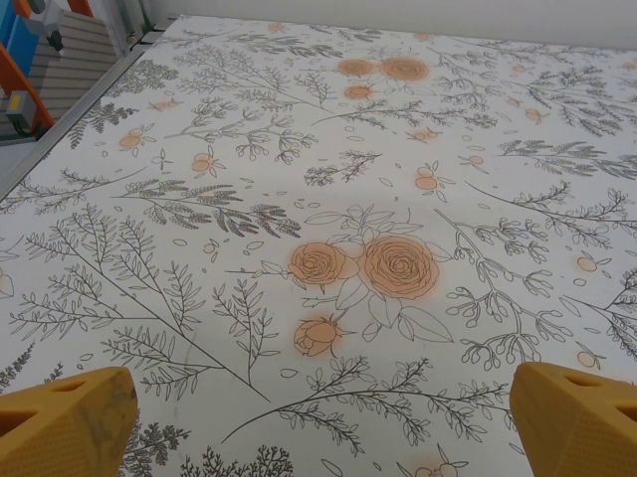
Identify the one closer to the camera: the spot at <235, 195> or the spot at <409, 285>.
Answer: spot at <409, 285>
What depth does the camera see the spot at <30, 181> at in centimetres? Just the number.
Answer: 23.8
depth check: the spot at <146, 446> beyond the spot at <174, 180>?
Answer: no
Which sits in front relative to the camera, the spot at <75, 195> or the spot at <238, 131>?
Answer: spot at <75, 195>
